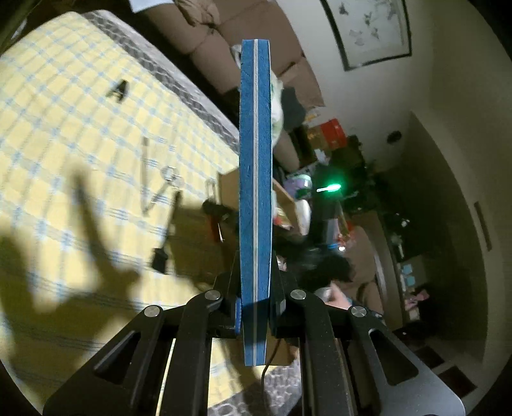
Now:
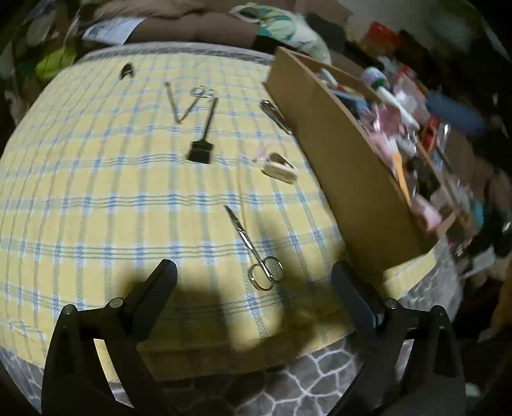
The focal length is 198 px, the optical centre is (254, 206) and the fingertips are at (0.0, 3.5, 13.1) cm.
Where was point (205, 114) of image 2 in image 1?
[168, 211]
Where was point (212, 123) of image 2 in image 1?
[171, 225]
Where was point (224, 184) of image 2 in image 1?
[174, 298]
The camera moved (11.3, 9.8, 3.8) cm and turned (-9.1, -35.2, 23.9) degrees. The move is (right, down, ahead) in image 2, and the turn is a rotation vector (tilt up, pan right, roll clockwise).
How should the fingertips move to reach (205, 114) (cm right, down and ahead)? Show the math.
Match in image 1: (168, 211)
Lens distortion: significant, but it mostly cancels in the depth
Without the rotation = (168, 211) rotated by (9.1, 35.2, -23.9) degrees = (294, 188)
Shift in x = 294 - 205 = 89 px
Pixels from centre = 294 - 254 = 40 px
Depth = (focal length * move right - pixels from centre * move ahead) / shift = (198 * 11.3 - 40 * 3.8) / 89 = (2237.4 - 152) / 89 = 2085.4 / 89 = 23.4 cm
Right of the camera ~ -6.5 cm
Down from the camera ~ -12.0 cm
From the fingertips = (right, down, depth) - fingertips = (-6.5, -12.0, 23.4) - (0.0, 3.5, 13.1) = (-6.5, -15.5, 10.3) cm
Is that point where the fingertips would close? no
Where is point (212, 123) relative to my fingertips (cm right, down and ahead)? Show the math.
Match in image 1: (171, 225)
Lens distortion: small
Without the rotation = (171, 225) rotated by (9.1, 35.2, -23.9) degrees = (302, 198)
Shift in x = 302 - 212 = 90 px
Pixels from centre = 302 - 254 = 48 px
Depth = (focal length * move right - pixels from centre * move ahead) / shift = (198 * 11.3 - 48 * 3.8) / 90 = (2237.4 - 182.4) / 90 = 2055 / 90 = 22.8 cm
Right of the camera ~ -5.3 cm
Down from the camera ~ -10.5 cm
From the fingertips = (right, down, depth) - fingertips = (-5.3, -10.5, 22.8) - (0.0, 3.5, 13.1) = (-5.3, -14.0, 9.7) cm
Is that point where the fingertips would close? no
